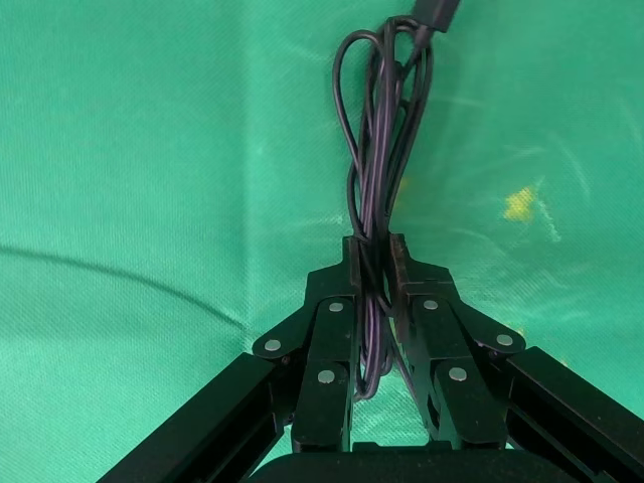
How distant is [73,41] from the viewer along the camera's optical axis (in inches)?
6.36

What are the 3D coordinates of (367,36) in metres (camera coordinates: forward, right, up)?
(0.164, 0.017, 0.077)

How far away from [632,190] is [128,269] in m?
0.212

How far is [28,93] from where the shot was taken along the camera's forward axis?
0.534 ft

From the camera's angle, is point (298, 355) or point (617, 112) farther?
point (617, 112)

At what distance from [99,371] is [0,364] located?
36 mm

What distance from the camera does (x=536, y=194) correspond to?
0.180 meters

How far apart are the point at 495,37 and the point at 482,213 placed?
0.070 m

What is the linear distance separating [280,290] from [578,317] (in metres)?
0.132

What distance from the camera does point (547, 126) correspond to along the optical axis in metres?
0.176

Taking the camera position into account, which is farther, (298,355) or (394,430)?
(394,430)

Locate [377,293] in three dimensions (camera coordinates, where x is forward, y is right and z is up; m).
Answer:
(0.151, 0.019, -0.018)

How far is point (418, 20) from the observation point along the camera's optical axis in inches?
5.83

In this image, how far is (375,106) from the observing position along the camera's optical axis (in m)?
0.150

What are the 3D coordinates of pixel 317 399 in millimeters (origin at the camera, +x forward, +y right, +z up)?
(82, -1, -30)

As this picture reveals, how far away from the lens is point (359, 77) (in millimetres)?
169

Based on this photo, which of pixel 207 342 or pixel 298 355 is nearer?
pixel 298 355

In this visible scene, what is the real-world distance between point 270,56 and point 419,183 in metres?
0.075

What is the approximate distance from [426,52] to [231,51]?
0.071 metres

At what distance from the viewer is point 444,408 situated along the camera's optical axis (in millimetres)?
81

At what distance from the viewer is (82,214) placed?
0.555 ft
